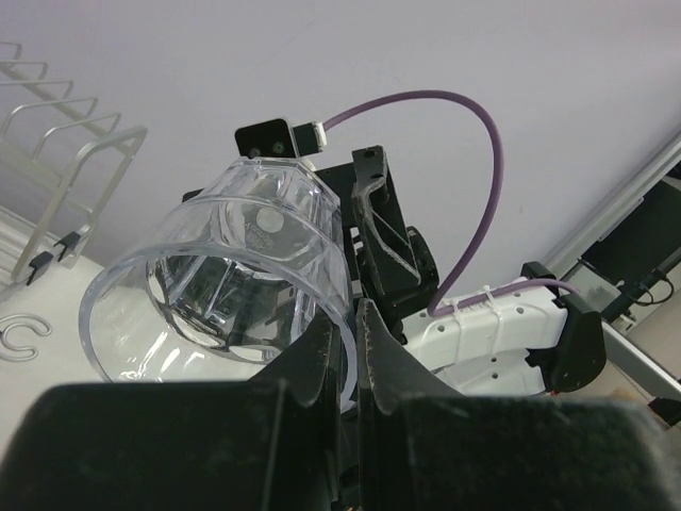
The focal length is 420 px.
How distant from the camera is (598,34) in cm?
61.2

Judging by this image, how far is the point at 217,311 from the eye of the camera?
0.171m

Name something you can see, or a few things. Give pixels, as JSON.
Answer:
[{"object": "clear plastic cup", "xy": [229, 278]}]

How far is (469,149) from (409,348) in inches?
16.20

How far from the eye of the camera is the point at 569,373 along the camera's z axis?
0.427 meters

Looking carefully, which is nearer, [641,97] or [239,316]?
[239,316]

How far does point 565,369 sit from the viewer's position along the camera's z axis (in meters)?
0.422

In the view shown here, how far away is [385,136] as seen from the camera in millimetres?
643

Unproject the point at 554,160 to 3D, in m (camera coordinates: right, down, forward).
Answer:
(0.349, -0.160, 0.689)

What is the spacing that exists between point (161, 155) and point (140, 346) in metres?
0.548

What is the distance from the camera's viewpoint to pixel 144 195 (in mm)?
639

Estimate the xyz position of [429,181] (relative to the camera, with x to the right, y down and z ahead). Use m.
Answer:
(0.137, -0.122, 0.682)

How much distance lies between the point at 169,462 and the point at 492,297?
16.23 inches

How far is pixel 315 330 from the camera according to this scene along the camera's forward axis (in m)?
0.110

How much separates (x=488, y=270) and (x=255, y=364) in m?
0.673

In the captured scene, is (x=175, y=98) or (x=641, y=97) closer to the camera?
(x=175, y=98)

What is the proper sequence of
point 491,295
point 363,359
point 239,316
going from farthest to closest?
1. point 491,295
2. point 239,316
3. point 363,359

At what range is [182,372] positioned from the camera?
0.150 m
